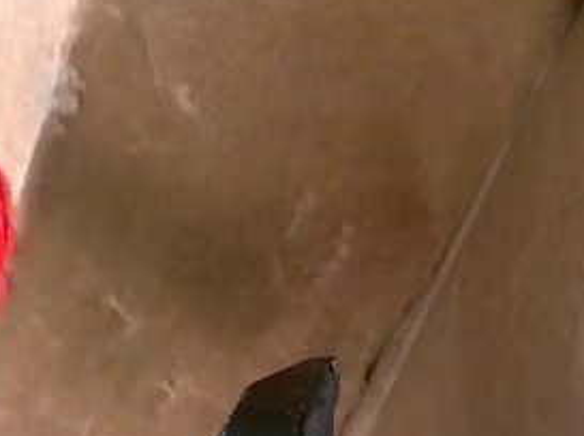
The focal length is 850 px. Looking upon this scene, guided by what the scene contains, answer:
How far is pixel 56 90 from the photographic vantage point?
0.266ft

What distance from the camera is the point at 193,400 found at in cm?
10.1

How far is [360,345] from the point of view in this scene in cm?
11.1

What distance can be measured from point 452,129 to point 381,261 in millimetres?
19

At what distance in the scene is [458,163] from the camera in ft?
0.344

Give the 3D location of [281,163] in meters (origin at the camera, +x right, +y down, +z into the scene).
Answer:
(-0.001, -0.006, 0.094)

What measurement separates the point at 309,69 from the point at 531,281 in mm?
32

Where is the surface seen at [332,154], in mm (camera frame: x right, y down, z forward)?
(5, -7, 97)

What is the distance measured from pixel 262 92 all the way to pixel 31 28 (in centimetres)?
2.3

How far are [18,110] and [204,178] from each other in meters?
0.019

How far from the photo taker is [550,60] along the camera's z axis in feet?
0.341

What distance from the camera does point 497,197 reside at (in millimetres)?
104

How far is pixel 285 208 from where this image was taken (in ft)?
0.317

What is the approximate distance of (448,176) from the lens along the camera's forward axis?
10.5cm

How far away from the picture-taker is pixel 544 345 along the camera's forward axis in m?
0.079

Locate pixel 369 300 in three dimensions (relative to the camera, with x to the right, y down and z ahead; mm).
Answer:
(10, 11, 109)

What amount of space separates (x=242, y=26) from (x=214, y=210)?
0.019m
